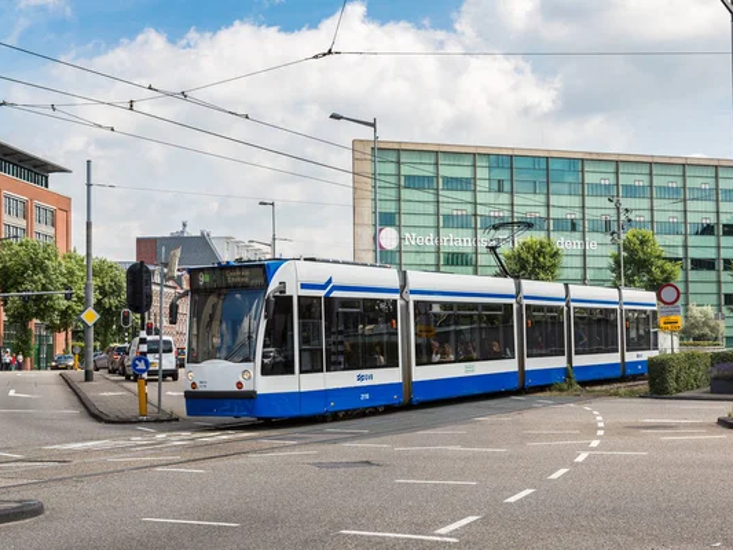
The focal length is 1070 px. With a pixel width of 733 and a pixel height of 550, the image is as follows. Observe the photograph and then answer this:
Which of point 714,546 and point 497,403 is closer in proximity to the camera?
point 714,546

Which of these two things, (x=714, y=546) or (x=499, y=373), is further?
(x=499, y=373)

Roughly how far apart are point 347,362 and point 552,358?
1078cm

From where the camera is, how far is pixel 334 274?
20.6 meters

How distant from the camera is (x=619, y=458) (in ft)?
42.3

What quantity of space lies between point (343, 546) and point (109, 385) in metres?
33.3

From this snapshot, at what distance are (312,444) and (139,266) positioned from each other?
827cm

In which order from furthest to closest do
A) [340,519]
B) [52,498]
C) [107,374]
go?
[107,374]
[52,498]
[340,519]

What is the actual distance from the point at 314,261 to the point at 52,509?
1094 cm

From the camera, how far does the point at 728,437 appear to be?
15.3m

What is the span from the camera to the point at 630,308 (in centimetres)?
3563

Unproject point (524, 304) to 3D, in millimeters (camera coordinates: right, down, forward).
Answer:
(4214, 788, 28519)

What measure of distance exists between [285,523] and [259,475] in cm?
357

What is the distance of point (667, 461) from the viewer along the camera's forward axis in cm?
1246

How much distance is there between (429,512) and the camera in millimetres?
8995

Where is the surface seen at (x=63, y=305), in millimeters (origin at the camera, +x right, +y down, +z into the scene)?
(-21589, 2209, 76216)

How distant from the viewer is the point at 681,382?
27.6 m

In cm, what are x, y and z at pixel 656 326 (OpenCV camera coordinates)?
(1036, 184, 3823)

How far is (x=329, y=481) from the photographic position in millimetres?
11233

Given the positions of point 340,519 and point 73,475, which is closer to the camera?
point 340,519

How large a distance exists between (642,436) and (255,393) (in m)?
6.64

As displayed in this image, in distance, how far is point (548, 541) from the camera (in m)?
7.56

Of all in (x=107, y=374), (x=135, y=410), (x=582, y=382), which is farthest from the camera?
(x=107, y=374)
